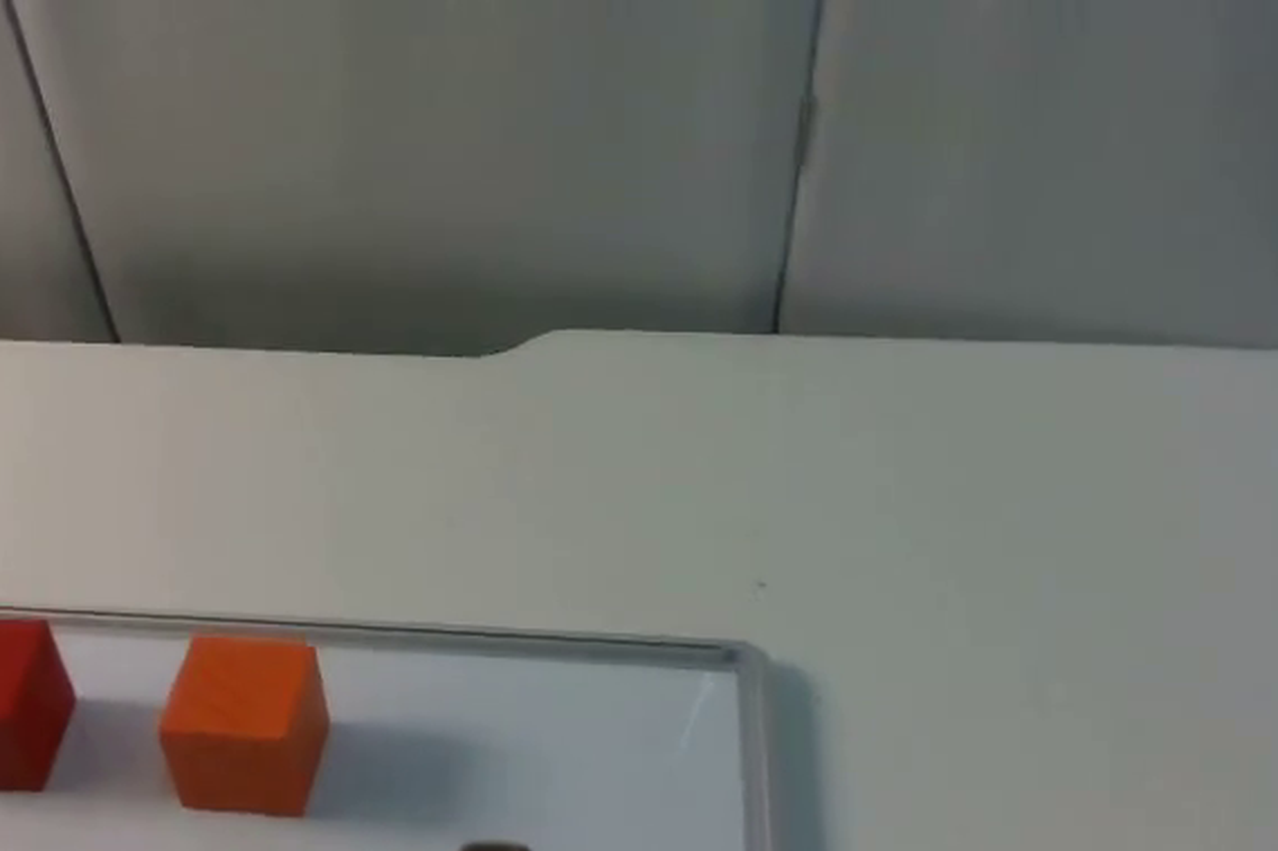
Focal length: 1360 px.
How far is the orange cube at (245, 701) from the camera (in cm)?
54.1
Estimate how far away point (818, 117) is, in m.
0.710
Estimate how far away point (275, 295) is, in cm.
81.5
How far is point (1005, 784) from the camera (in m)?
0.562
